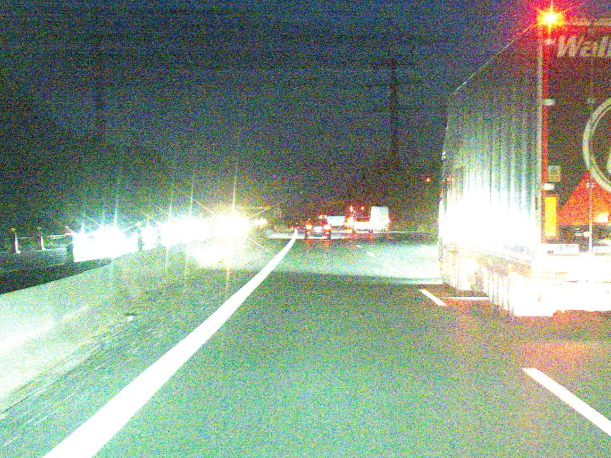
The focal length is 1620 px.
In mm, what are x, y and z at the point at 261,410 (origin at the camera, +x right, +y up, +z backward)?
(-354, -1441, -12936)

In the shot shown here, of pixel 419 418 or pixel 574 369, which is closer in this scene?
pixel 419 418

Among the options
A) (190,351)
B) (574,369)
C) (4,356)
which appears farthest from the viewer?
(190,351)

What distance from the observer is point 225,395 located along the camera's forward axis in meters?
14.0

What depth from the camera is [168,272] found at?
36771 mm

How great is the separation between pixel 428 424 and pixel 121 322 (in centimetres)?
1130

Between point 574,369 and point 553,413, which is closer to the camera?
point 553,413

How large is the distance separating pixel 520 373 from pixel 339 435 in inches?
199

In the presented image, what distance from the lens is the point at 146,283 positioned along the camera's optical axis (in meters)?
32.0

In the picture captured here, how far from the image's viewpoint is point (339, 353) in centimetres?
1863

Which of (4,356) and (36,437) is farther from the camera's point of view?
(4,356)

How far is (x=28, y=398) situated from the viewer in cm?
1371

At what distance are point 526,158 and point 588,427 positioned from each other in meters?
11.1

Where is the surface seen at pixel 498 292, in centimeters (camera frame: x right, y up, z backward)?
(342, -112, -2871)

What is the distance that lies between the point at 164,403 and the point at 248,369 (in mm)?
3103

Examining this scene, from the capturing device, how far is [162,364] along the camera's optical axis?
55.9 ft

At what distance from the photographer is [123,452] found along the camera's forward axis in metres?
10.6

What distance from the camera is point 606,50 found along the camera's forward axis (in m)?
18.9

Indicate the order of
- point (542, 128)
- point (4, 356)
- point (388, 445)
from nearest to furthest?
point (388, 445)
point (4, 356)
point (542, 128)

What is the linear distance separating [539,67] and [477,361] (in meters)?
5.25

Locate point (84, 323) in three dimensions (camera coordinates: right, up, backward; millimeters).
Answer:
(-2670, -1138, -19610)

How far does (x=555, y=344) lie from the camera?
19876 millimetres

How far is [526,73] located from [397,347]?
531cm
